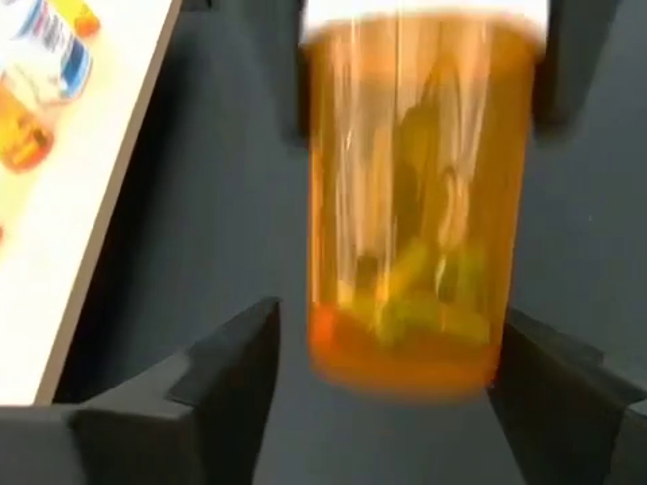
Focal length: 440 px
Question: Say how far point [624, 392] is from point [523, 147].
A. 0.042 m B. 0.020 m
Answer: A

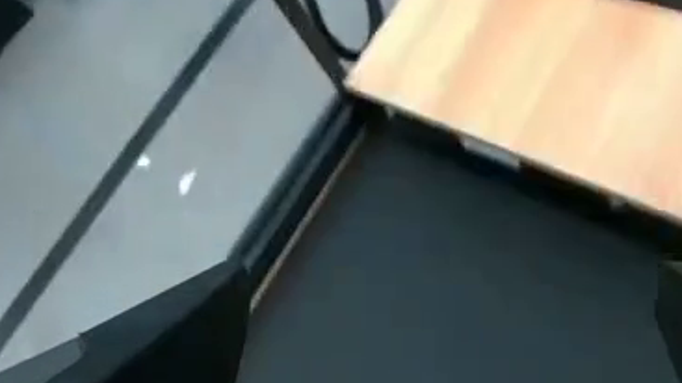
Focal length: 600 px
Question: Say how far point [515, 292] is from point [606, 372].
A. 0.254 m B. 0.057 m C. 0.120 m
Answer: B

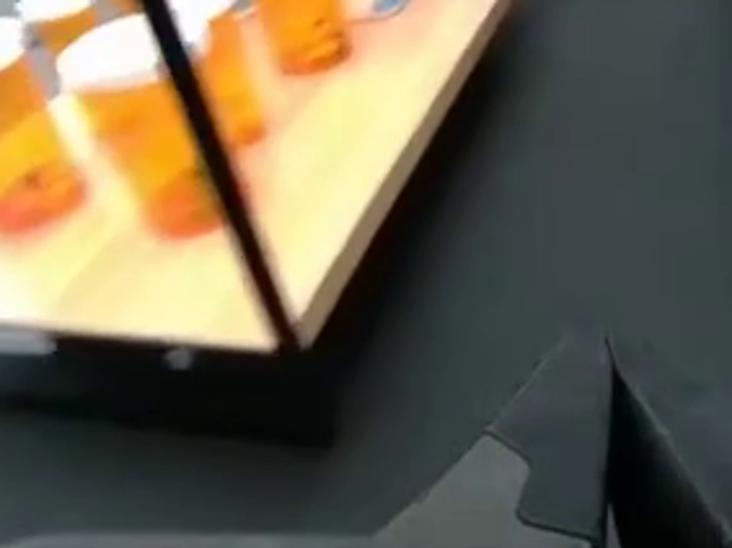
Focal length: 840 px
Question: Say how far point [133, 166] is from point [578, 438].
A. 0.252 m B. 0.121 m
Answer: A

